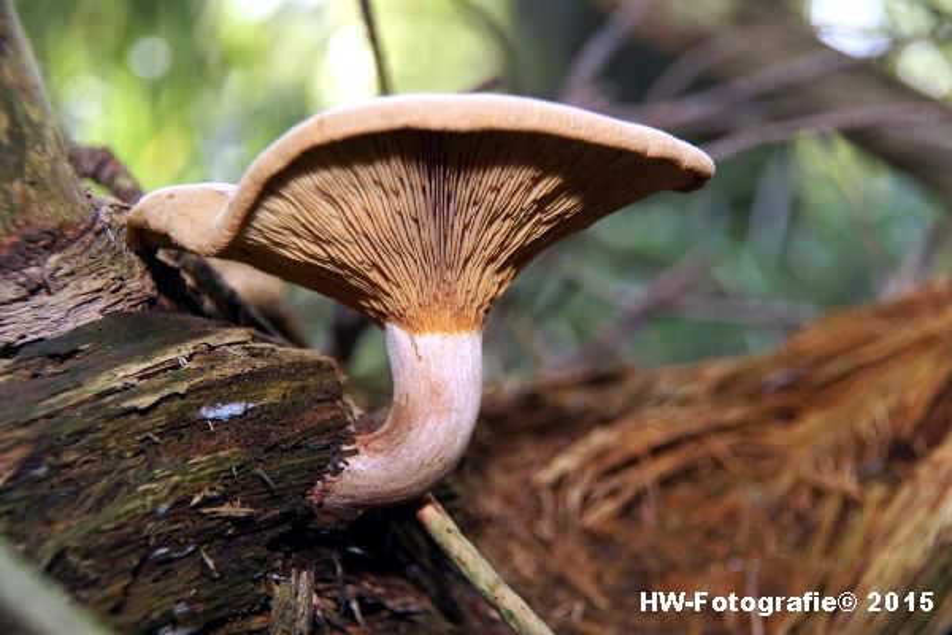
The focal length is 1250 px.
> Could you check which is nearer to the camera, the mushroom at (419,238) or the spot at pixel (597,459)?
The mushroom at (419,238).
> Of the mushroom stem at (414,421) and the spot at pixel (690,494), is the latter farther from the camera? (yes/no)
Yes.
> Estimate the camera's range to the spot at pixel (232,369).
18.8 cm.
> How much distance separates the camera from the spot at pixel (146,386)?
18.0 cm.
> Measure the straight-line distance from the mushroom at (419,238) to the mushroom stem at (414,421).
3.0 cm.
